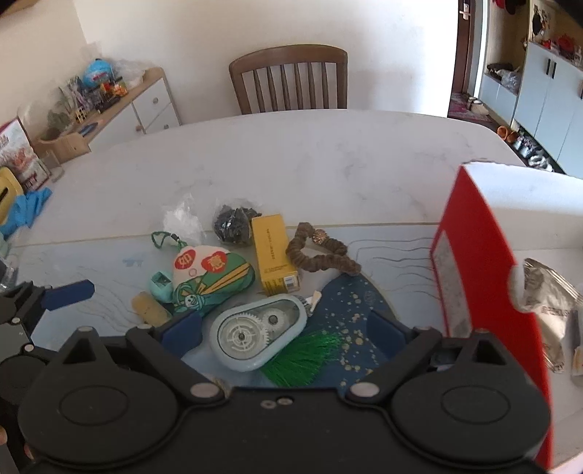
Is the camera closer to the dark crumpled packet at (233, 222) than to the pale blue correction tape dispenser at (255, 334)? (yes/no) No
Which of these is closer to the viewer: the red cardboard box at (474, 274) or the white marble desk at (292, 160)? red cardboard box
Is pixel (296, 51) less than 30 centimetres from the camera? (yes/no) No
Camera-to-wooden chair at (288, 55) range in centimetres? 83.1
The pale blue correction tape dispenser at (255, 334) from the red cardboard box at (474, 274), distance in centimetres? 16.8
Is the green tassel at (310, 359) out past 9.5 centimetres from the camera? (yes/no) Yes
